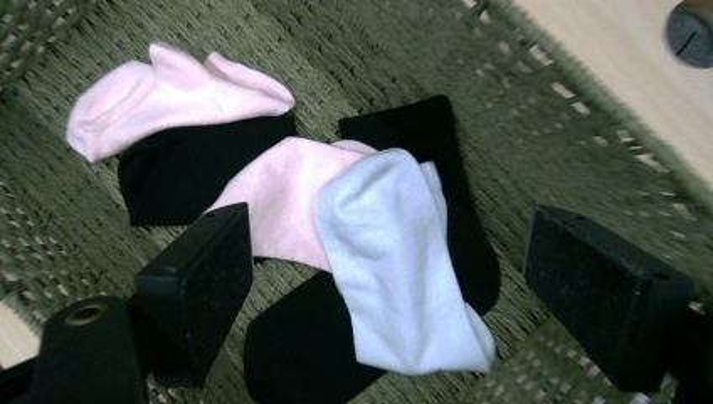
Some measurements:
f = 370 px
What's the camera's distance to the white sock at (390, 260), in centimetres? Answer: 21.1 cm, roughly.
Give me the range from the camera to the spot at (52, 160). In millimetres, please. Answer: Around 258 mm.
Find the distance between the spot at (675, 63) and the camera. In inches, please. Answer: Roughly 9.6 in from the viewpoint.
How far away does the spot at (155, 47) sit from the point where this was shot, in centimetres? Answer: 22.5 cm, roughly.
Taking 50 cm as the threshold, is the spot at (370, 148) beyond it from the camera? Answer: No.
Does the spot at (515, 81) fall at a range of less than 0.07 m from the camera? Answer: No.
